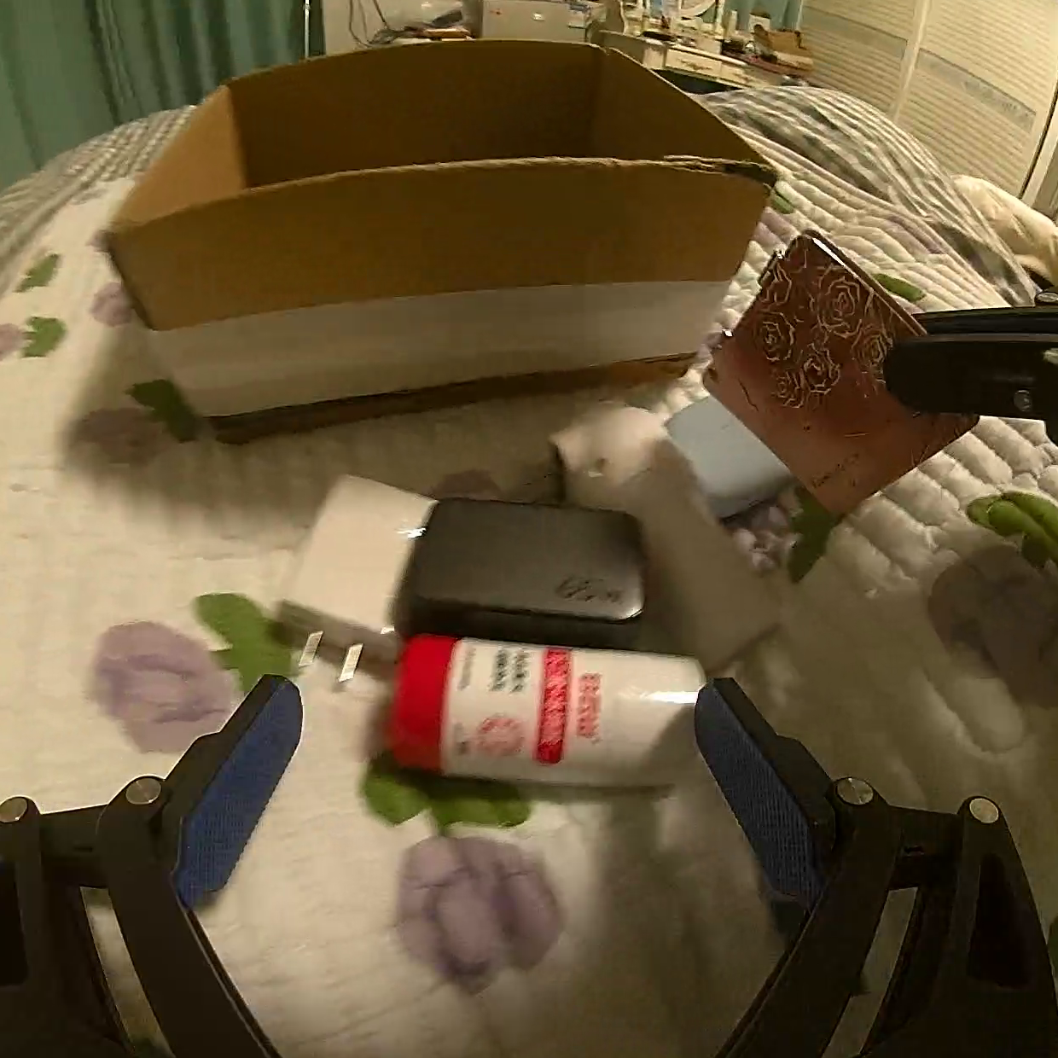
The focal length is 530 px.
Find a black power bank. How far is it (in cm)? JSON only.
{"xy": [526, 565], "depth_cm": 14.6}
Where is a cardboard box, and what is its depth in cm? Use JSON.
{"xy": [433, 236], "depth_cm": 13.2}
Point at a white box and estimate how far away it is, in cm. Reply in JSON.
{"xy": [356, 552], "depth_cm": 16.0}
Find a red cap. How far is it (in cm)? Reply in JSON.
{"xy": [421, 702], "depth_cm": 11.7}
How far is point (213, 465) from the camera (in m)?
0.185
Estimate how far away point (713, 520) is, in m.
0.166
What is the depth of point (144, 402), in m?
0.191
